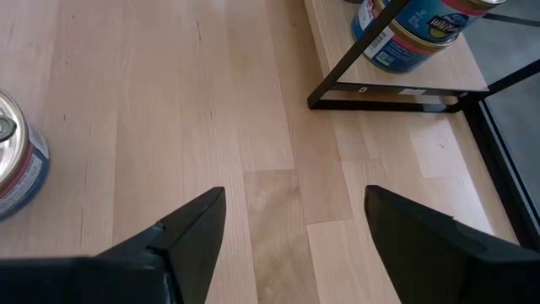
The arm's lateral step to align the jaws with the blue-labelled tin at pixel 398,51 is 99 millimetres to the right.
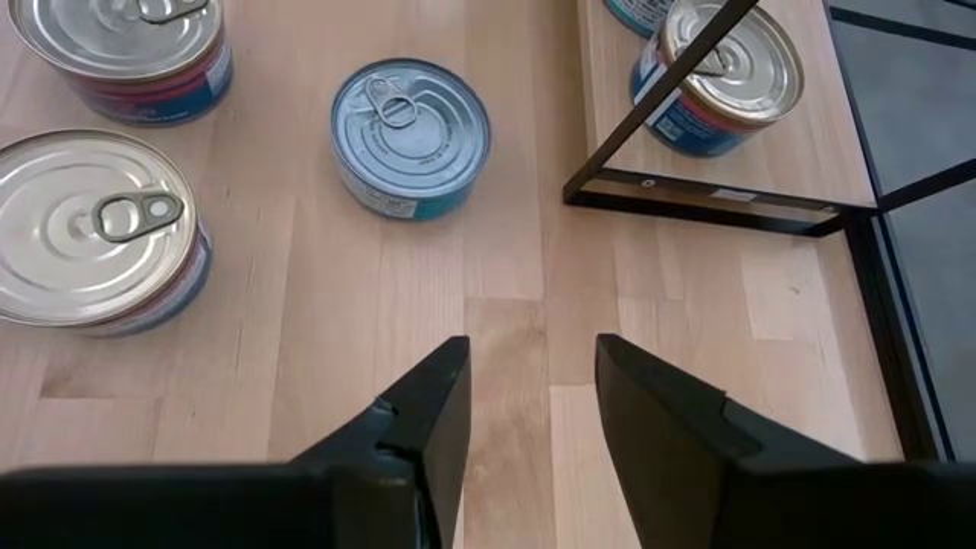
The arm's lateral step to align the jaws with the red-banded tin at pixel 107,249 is 166 millimetres to the left.
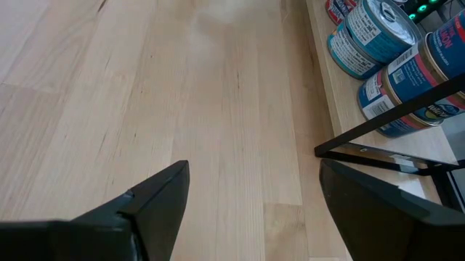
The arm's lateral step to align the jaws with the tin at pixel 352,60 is 134 millimetres to the right.
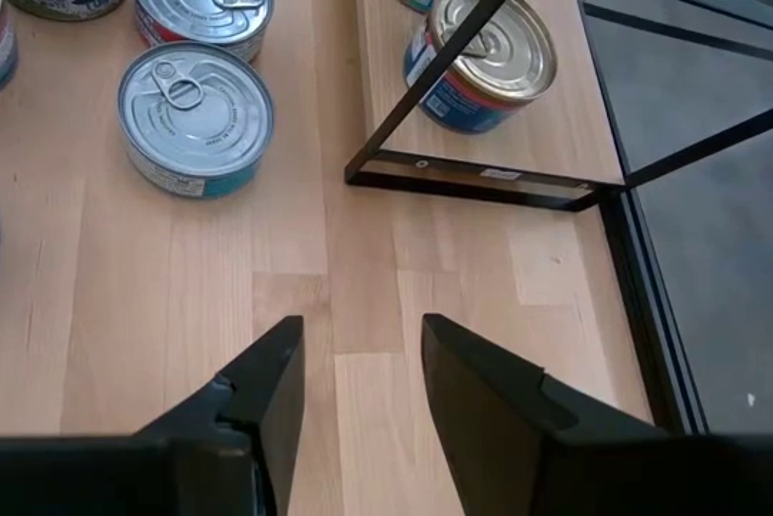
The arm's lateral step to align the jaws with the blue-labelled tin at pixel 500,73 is 93 millimetres to the right.
